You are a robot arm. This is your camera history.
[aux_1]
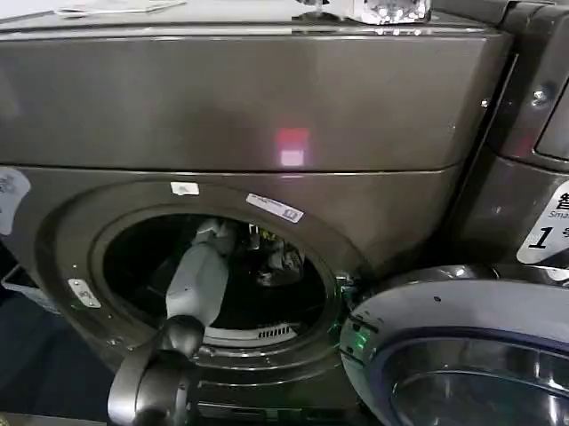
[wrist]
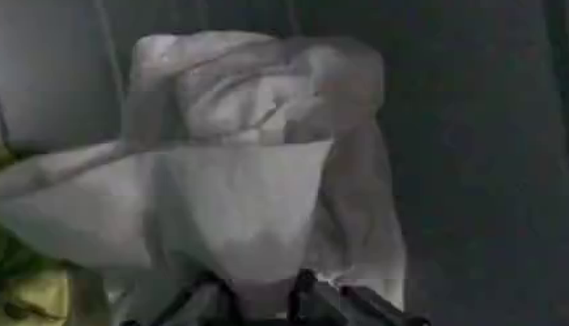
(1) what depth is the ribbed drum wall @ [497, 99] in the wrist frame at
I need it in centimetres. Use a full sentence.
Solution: Seen from the camera, the ribbed drum wall @ [497, 99] in the wrist frame lies at a depth of 19.8 centimeters.
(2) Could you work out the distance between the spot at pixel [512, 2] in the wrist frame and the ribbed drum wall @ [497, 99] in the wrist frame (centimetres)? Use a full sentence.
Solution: Measured in 3D, the distance from the spot at pixel [512, 2] in the wrist frame to the ribbed drum wall @ [497, 99] in the wrist frame is 4.1 centimeters.
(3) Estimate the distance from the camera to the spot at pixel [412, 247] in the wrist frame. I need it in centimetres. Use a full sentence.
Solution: The spot at pixel [412, 247] in the wrist frame has a depth from the camera of 21.8 centimeters.
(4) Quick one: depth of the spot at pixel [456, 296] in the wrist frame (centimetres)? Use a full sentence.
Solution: The camera is separated from the spot at pixel [456, 296] in the wrist frame by 21.9 centimeters.
